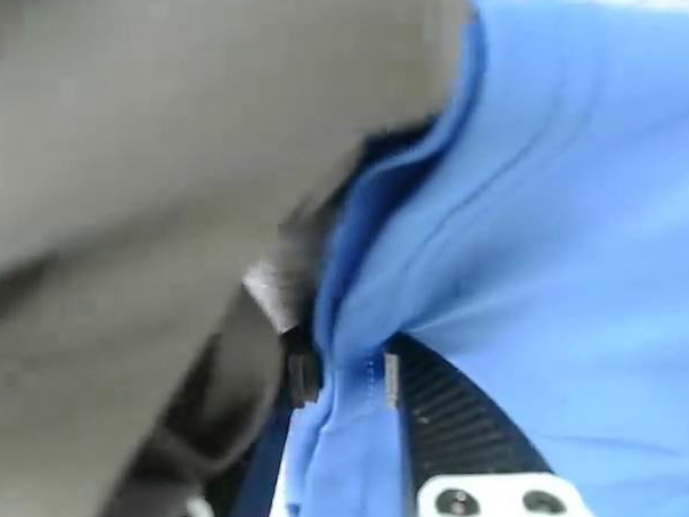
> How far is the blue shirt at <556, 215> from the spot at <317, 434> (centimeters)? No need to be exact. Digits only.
8
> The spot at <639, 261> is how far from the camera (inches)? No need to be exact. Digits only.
4
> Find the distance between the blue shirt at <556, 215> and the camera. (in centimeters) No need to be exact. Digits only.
11
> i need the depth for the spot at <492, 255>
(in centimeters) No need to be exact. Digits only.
12
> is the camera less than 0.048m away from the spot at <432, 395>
No.
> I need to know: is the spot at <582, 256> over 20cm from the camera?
No.
